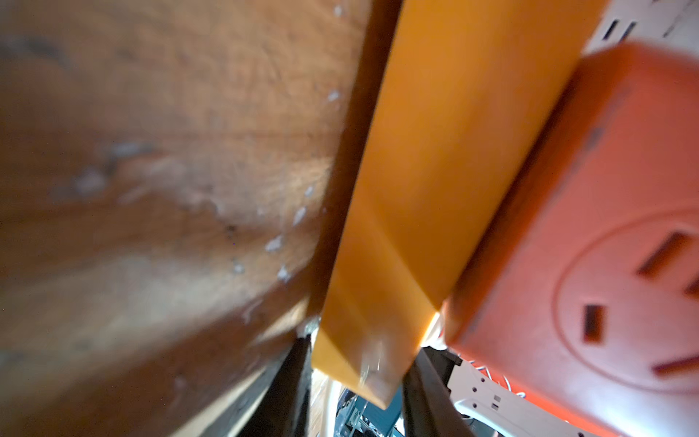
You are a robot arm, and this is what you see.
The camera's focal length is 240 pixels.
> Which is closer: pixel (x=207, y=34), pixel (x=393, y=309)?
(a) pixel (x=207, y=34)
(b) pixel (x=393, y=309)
(a)
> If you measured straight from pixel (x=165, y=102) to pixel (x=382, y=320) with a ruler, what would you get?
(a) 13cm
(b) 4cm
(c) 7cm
(c)
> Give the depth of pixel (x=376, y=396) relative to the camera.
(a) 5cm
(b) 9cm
(b)
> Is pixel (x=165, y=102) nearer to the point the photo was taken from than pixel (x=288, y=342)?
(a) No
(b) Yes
(b)
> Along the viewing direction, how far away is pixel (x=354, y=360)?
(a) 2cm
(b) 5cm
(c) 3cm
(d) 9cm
(d)
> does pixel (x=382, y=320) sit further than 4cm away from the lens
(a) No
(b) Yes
(b)
